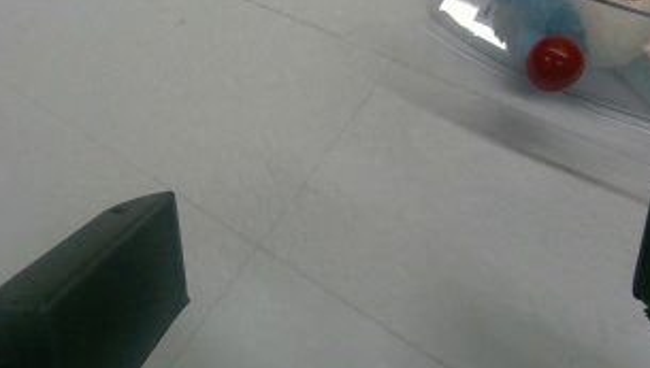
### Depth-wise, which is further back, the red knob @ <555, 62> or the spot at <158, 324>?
the red knob @ <555, 62>

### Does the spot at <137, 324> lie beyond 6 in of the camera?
nope

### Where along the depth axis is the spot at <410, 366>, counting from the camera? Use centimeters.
13.7 cm

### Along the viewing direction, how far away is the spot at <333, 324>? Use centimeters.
14.7 cm

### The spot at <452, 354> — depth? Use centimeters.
13.6 cm

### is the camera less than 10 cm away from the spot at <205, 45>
nope

